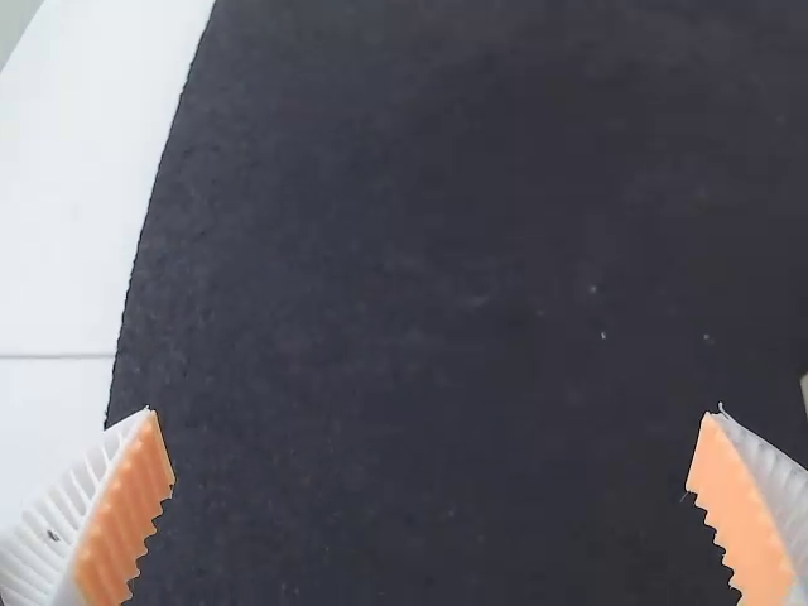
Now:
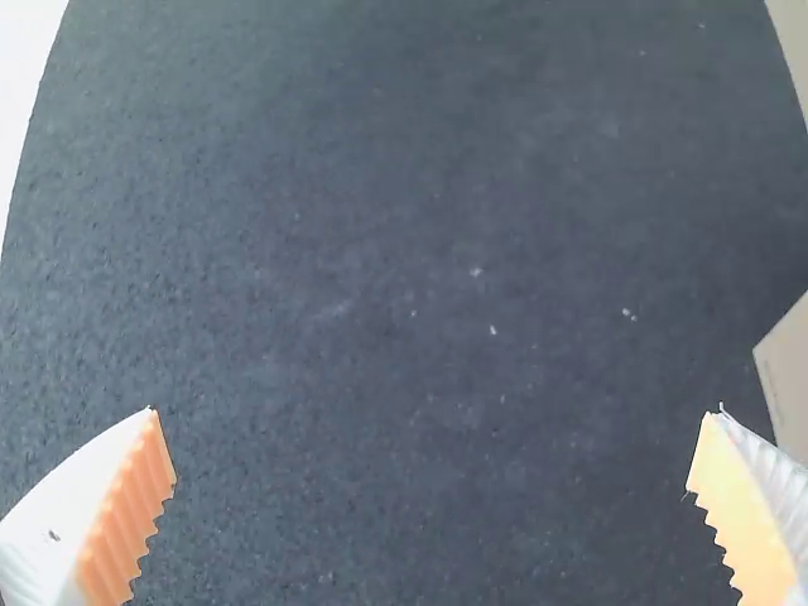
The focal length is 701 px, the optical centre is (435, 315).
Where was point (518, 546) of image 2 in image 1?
[605, 508]
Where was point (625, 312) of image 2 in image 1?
[704, 334]
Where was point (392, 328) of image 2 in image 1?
[519, 322]
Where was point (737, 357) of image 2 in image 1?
[787, 382]
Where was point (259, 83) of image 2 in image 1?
[412, 105]
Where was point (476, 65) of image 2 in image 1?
[599, 120]
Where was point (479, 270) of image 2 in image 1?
[594, 287]
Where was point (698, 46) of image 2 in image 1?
[777, 128]
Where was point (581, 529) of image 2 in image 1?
[655, 501]
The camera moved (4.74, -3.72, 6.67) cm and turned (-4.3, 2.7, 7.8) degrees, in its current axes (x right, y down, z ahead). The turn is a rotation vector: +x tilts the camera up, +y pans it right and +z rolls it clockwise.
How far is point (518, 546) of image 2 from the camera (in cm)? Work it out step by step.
In image 1: (605, 508)
Lens distortion: too large to triangulate
Depth: about 28.7 cm
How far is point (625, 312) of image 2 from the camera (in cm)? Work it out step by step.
In image 1: (704, 334)
Lens distortion: too large to triangulate
Depth: about 32.7 cm
